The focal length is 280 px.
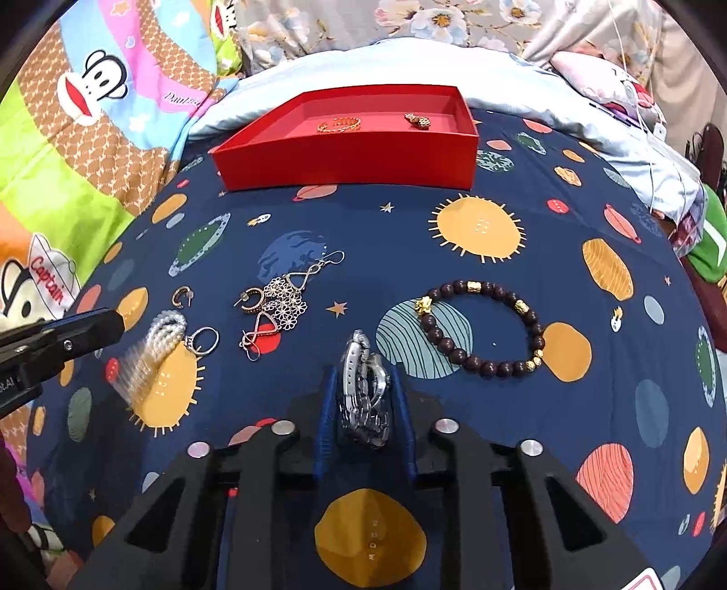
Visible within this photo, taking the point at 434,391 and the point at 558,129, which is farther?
the point at 558,129

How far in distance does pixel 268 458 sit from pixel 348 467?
0.057 m

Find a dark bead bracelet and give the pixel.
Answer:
(482, 325)

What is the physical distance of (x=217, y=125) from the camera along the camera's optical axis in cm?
39.5

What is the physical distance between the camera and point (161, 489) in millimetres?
46

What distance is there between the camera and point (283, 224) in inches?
8.20

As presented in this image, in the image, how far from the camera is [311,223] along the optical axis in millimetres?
204

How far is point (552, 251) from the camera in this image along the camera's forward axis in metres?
0.164

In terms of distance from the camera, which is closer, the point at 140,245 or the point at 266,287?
the point at 266,287

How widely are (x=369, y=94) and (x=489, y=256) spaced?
13.42 inches

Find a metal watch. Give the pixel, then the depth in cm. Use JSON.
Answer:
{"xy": [366, 390], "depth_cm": 11.2}

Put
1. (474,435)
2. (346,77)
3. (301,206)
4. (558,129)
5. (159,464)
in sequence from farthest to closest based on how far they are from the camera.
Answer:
(346,77)
(558,129)
(301,206)
(159,464)
(474,435)

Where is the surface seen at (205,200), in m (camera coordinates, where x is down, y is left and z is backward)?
(-0.117, 0.177, -0.261)

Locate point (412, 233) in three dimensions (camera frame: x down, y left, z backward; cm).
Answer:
(-4.9, -3.2, -18.6)

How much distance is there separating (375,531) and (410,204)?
0.209m

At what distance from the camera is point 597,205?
0.194 metres

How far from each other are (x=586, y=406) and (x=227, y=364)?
0.641 ft

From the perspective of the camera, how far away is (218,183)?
0.281 metres

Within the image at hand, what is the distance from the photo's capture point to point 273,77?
2.047ft
